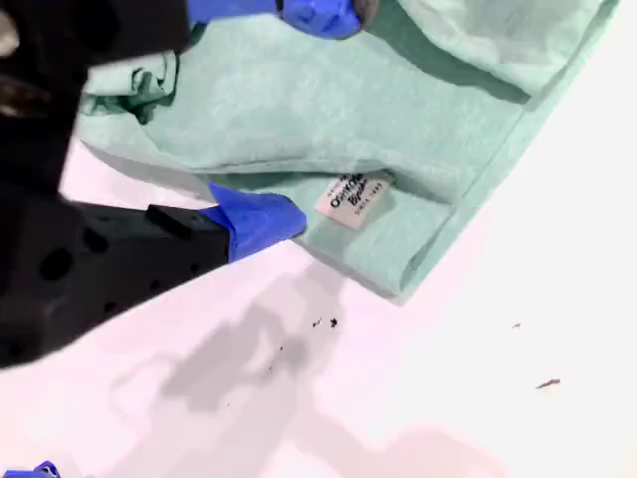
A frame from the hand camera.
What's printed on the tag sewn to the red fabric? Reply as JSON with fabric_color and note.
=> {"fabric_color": "light green", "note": "The fabric with the tag is light green, not red; the tag's print looks like OshKosh B'gosh."}
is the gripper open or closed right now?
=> It's open, with a gap between the two blue-tipped fingers.
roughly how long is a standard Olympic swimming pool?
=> 50 metres
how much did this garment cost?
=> Can't tell from the photo.
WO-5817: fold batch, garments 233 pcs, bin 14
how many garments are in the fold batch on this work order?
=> The work order lists 233 pcs.
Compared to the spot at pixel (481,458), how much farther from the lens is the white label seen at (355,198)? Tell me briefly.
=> 21 millimeters.
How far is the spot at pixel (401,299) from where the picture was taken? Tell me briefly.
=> Its depth is about 117 millimeters.
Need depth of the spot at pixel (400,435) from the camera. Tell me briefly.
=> The depth is 108 millimeters.
